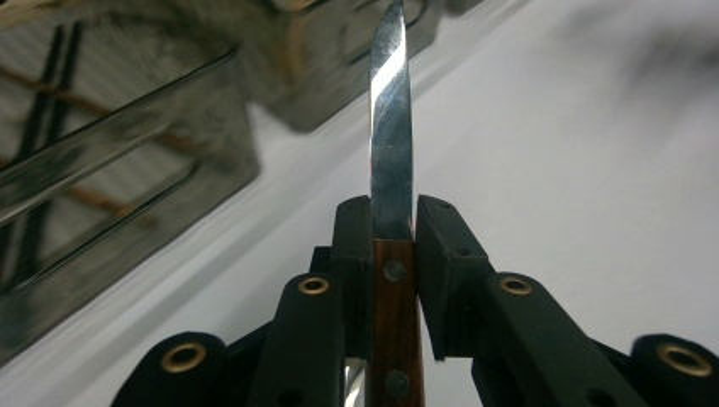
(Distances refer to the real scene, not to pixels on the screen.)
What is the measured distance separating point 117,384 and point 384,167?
140 mm

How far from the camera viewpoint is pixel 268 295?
16.9 centimetres

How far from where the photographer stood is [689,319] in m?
0.17

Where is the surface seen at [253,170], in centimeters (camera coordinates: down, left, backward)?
(-1.8, 5.8, -20.0)

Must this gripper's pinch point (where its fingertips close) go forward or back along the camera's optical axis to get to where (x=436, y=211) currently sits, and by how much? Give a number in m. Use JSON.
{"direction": "back", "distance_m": 0.022}

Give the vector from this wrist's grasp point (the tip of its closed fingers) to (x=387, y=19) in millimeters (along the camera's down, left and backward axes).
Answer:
(-72, 0, -15)

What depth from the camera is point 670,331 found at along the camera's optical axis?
0.17m

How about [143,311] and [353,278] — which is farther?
[143,311]

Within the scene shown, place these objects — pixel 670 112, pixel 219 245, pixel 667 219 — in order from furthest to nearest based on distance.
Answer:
pixel 670 112 > pixel 667 219 > pixel 219 245

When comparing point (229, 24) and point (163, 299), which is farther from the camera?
point (229, 24)

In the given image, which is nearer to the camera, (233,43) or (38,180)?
(38,180)

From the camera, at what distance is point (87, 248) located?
0.14m

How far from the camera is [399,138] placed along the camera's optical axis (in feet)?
0.34

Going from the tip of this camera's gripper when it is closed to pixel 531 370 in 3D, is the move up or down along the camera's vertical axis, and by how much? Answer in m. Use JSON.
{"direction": "down", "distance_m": 0.016}

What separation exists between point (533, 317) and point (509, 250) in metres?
0.14

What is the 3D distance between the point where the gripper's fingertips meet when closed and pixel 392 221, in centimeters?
1.9

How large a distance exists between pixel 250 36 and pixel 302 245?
0.11 m

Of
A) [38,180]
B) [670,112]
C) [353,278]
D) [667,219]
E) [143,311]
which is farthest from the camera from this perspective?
[670,112]

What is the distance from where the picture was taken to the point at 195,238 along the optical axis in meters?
0.18

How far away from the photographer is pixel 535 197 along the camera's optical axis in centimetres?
20.9

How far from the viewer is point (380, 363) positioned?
82 millimetres

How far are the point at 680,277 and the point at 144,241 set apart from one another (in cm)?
26.2

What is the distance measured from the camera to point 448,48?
288 millimetres

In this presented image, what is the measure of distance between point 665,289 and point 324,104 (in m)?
0.20

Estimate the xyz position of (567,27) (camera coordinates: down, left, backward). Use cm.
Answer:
(-15.1, -17.8, -31.3)

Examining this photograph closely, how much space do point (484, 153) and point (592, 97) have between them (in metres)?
0.11

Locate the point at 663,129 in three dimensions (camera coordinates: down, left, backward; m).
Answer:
(-0.050, -0.206, -0.248)
